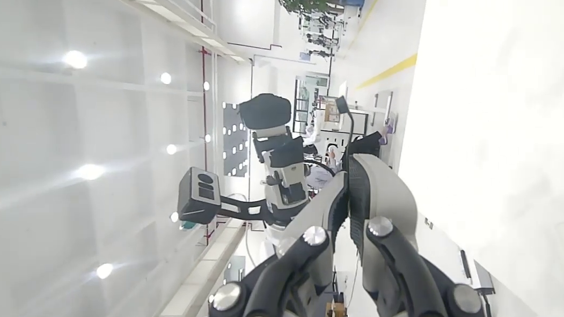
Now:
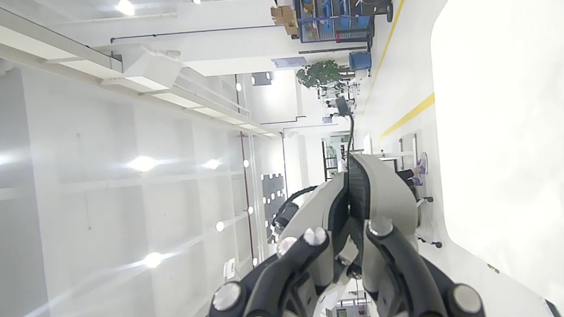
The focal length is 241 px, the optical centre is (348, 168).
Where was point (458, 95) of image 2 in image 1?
[438, 59]
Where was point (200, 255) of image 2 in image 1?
[146, 175]
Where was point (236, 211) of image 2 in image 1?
[191, 136]
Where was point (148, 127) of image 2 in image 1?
[81, 13]
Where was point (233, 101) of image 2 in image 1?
[196, 6]
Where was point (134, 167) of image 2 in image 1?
[64, 62]
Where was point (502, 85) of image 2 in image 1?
[478, 58]
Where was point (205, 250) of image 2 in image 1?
[153, 171]
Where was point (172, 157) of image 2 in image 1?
[113, 59]
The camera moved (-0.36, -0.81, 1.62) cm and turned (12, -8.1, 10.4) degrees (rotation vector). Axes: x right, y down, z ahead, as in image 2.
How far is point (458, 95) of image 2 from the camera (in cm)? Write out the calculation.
In image 1: (438, 59)
Lens distortion: small
With the camera's turn undone = (438, 59) rotated by (-12, 8.1, -10.4) degrees = (453, 94)
Parallax in x = 453 - 458 = -5 px, too small to triangulate
Depth ~ 55.3 cm
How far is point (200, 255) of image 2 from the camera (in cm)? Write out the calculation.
In image 1: (146, 175)
Lens distortion: small
With the camera's turn undone = (146, 175) rotated by (-12, 8.1, -10.4) degrees = (200, 255)
Parallax in x = 200 - 200 = 0 px, too small to triangulate
Depth ~ 528.7 cm
